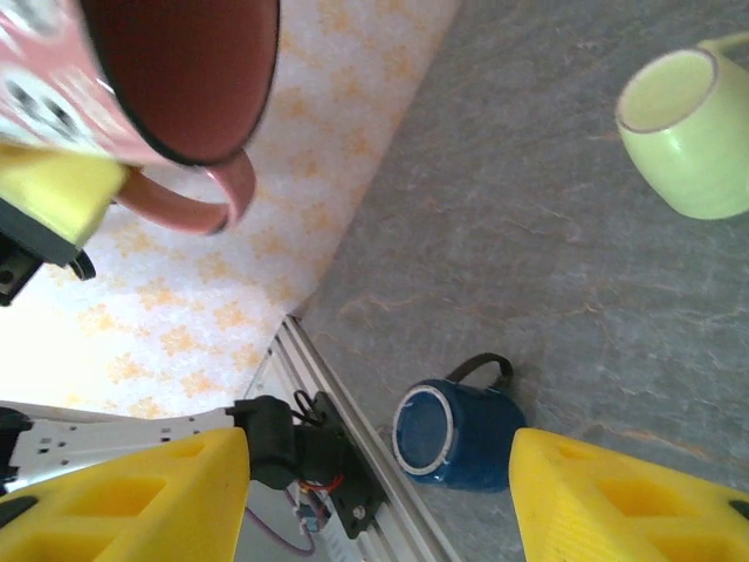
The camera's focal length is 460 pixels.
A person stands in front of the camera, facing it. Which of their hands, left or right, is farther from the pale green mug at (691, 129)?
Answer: right
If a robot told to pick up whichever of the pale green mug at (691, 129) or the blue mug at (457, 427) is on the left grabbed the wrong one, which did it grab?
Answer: the pale green mug
